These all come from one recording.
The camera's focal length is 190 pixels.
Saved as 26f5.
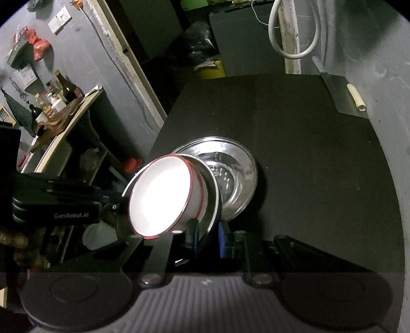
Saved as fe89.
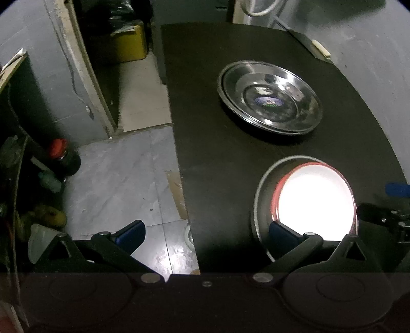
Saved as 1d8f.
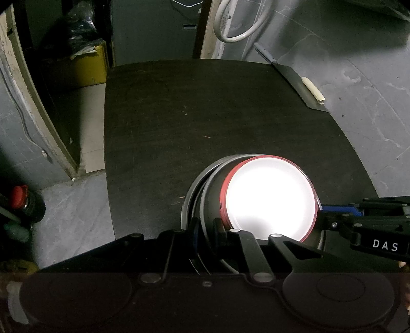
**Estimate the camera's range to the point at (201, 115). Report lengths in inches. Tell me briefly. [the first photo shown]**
Approximately 16.5 inches.

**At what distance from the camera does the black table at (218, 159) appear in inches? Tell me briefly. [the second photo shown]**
Close to 9.1 inches.

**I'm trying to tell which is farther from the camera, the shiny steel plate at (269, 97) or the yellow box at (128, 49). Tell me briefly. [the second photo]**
The yellow box, by depth.

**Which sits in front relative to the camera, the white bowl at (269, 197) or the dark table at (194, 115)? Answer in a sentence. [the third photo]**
The white bowl is the nearer one.

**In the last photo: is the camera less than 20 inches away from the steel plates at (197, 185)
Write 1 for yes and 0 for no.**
1

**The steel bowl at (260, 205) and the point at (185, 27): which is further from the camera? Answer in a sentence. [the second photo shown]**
The farther one is the point at (185, 27).

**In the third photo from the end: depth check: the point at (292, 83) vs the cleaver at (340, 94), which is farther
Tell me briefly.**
the point at (292, 83)

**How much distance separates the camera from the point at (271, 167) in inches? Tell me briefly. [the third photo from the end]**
Close to 11.6 inches.

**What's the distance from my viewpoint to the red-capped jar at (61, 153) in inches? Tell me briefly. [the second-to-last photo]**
Looks like 32.2 inches.

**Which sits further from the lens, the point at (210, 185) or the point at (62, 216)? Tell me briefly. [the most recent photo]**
Looks like the point at (62, 216).

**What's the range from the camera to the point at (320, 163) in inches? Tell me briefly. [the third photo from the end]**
10.7 inches from the camera.

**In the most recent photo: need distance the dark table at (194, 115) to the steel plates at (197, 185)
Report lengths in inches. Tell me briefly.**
Around 5.2 inches.

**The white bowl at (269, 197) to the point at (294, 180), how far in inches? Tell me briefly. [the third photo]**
Looks like 1.2 inches.

